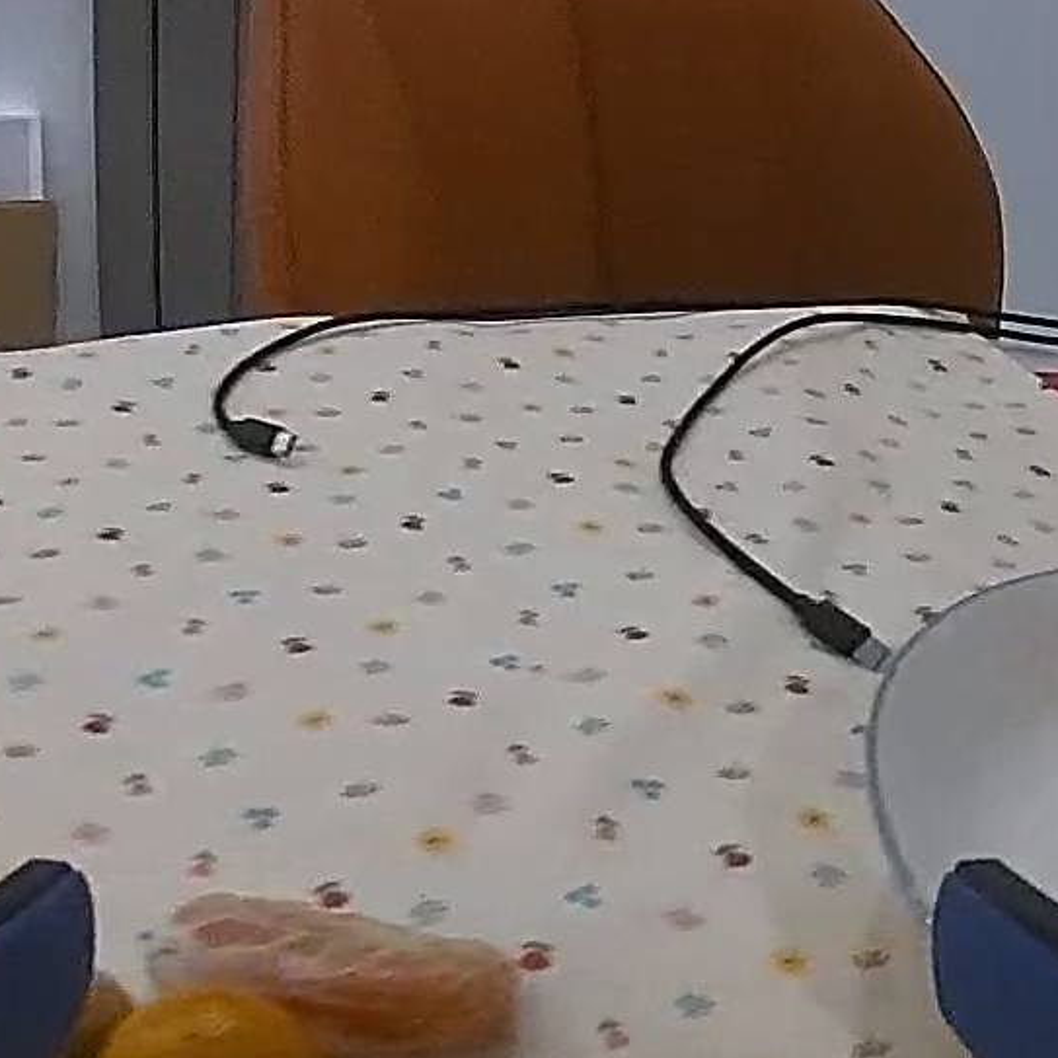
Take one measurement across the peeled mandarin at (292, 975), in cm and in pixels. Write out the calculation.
Real size ≈ 7.1 cm
Endpoints: (148, 942), (515, 1026)
Apparent size = √((515 - 148)² + (1026 - 942)²) = 376 px
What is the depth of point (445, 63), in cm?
65.1
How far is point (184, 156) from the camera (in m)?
1.64
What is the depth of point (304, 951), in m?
0.25
